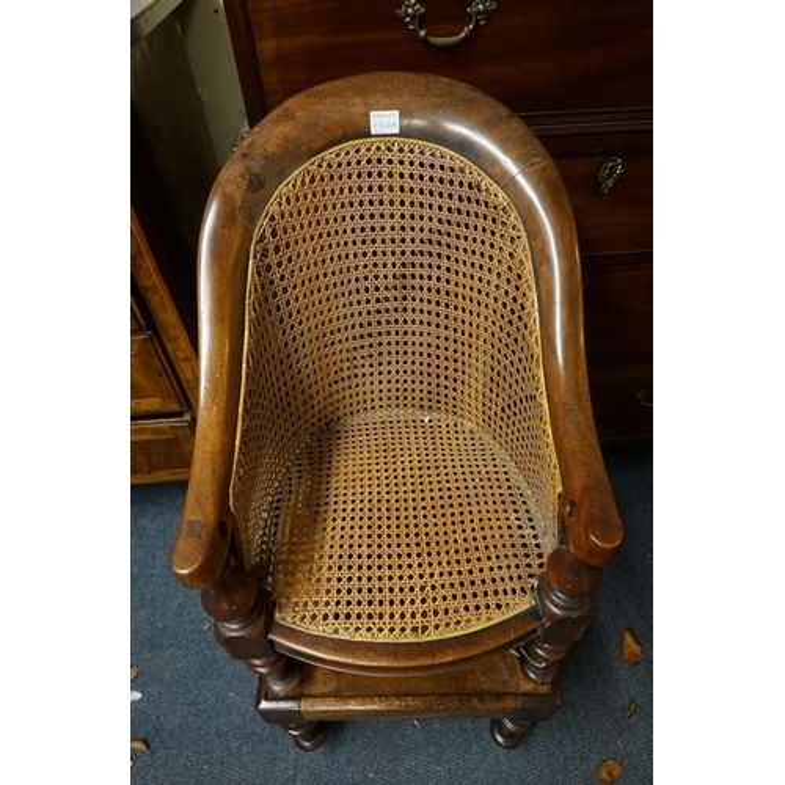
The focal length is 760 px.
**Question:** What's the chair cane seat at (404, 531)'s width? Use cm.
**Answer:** 27.1 cm

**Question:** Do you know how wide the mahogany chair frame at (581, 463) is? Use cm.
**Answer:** 37.0 cm

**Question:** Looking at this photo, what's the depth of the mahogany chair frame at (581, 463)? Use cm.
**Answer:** 66.3 cm

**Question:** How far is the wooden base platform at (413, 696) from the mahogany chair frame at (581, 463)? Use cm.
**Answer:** 33.0 cm

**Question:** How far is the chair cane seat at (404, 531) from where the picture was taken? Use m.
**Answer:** 0.774 m

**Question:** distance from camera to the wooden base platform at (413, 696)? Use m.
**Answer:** 0.809 m

